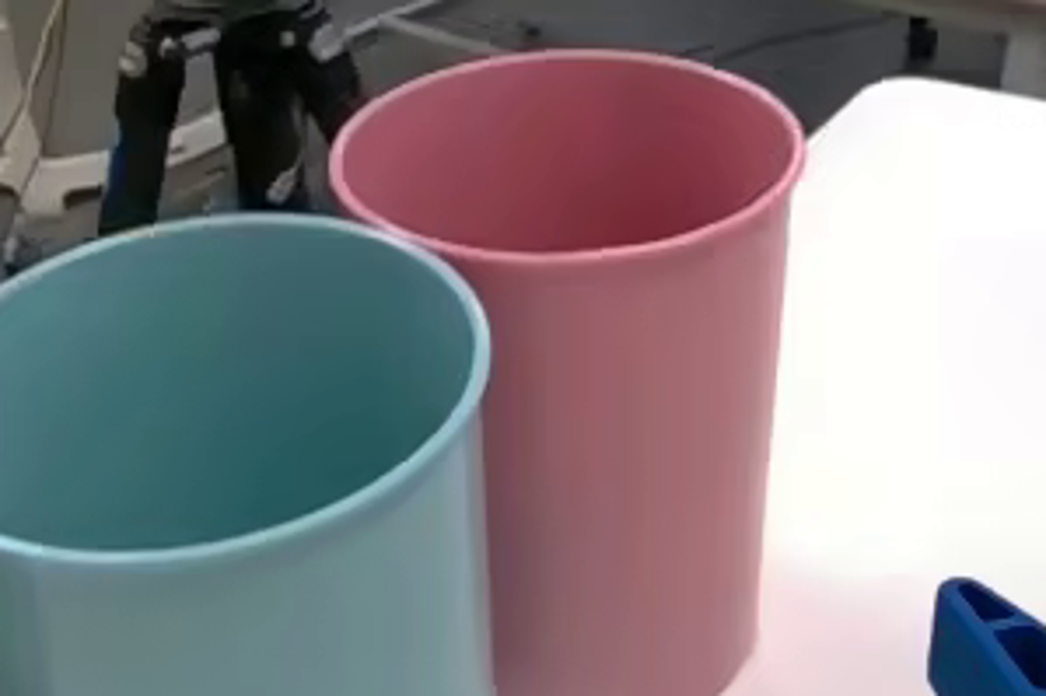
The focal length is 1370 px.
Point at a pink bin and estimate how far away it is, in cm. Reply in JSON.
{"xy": [627, 264], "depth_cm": 41.5}
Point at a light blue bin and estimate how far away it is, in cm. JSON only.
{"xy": [222, 568], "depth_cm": 31.5}
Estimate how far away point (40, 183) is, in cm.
202.1
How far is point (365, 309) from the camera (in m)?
0.45
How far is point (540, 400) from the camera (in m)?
0.44
